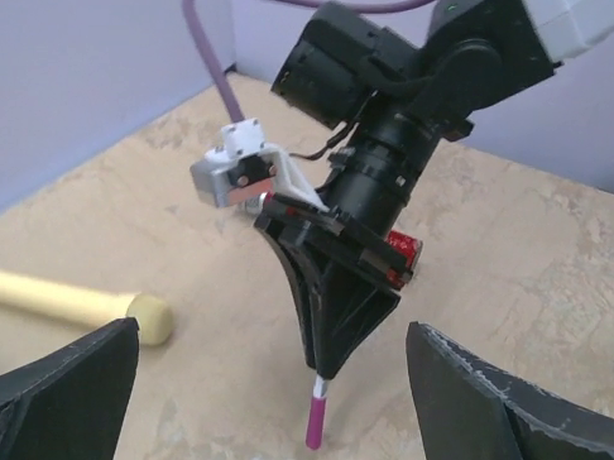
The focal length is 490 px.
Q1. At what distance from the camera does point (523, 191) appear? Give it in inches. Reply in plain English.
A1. The estimated depth of point (523, 191) from the camera is 25.3 in.

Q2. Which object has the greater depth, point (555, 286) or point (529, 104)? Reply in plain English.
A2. Of point (555, 286) and point (529, 104), the more distant from the viewpoint is point (529, 104).

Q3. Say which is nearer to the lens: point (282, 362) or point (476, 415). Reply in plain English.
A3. Between point (282, 362) and point (476, 415), the one more in the foreground is point (476, 415).

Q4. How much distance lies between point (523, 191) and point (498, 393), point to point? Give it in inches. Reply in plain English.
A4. In the real scene, point (523, 191) and point (498, 393) are separated by 24.0 in, point to point.

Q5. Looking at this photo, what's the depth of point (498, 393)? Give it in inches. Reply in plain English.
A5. The camera sees point (498, 393) at a depth of 3.6 in.

